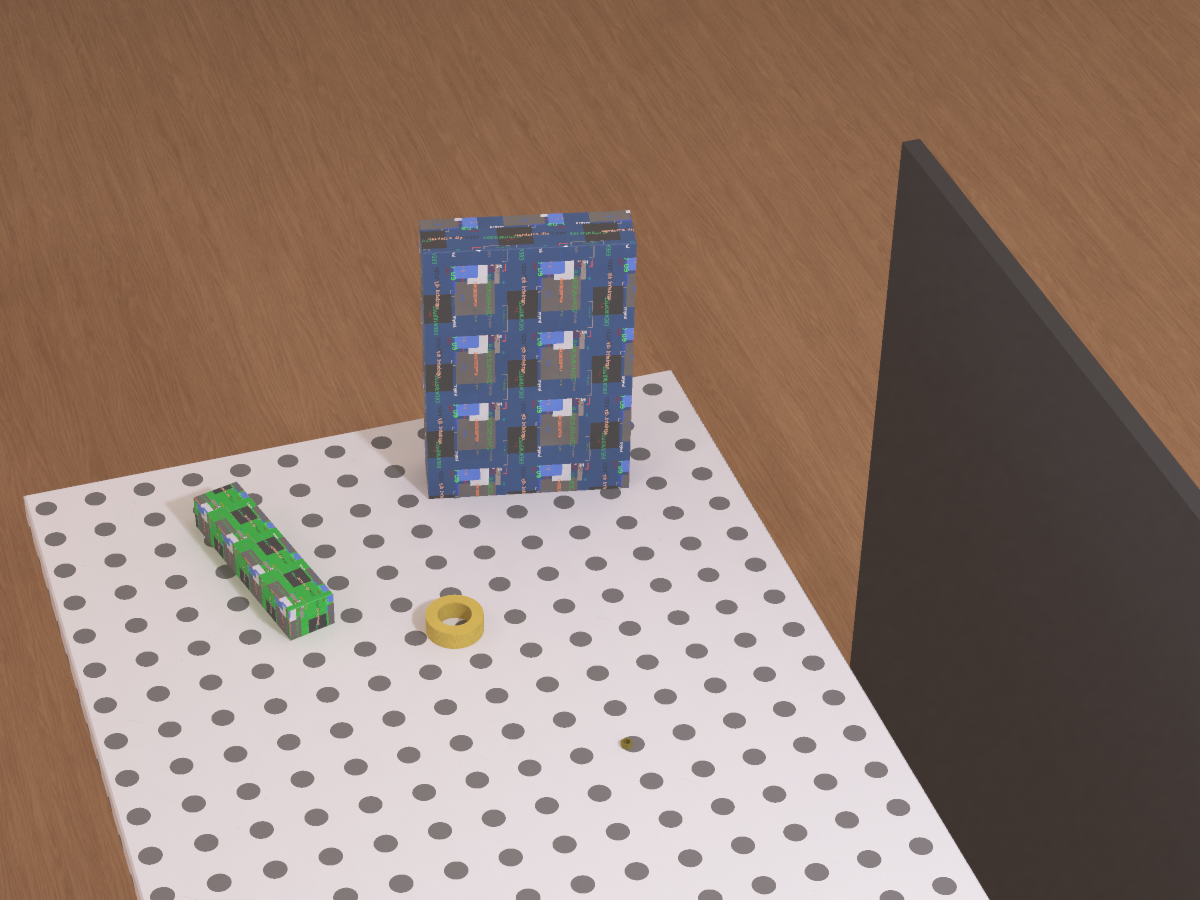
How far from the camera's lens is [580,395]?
8.897ft

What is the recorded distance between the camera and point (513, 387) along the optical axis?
2697mm

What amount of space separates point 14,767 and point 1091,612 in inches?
54.77

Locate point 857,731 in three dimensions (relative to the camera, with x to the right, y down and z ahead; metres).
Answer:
(0.230, 0.251, 2.529)

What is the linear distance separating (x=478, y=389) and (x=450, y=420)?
45 mm

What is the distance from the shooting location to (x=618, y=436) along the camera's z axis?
2748mm

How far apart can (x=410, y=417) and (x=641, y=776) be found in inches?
59.94

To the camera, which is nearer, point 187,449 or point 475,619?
point 475,619

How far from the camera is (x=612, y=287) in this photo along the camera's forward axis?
263.7cm

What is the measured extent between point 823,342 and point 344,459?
4.617ft

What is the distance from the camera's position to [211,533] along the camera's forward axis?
8.858ft

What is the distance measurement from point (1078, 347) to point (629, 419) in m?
0.436

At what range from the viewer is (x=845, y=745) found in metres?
2.515

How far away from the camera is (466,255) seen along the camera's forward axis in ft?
8.518

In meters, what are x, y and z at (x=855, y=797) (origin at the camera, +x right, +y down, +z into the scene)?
(0.222, 0.302, 2.465)

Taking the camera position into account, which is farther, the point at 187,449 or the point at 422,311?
the point at 187,449

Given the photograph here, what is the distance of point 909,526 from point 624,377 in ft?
1.632

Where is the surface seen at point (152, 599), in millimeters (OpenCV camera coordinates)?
(-418, 140, 2650)

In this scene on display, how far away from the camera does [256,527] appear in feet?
8.780

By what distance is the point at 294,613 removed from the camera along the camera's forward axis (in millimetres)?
2591
